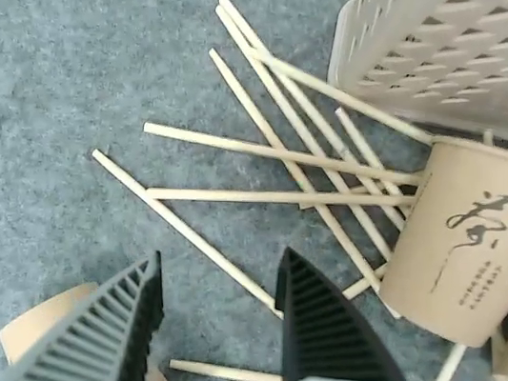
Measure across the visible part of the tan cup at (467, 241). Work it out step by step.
Physical size ~ 8.1 cm
Edge pixels: (433, 333), (501, 150)
Apparent size = sqrt((501 - 433)**2 + (333 - 150)**2) = 195 px
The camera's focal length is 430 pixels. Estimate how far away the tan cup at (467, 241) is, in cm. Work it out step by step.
Depth = focal length * physical size / apparent size = 430 * 8.1 / 195 = 17.9 cm
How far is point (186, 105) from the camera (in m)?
0.25
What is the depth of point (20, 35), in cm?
25.1
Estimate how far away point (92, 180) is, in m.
0.25
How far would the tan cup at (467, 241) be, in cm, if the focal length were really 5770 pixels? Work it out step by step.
Depth = focal length * physical size / apparent size = 5770 * 8.1 / 195 = 239.7 cm
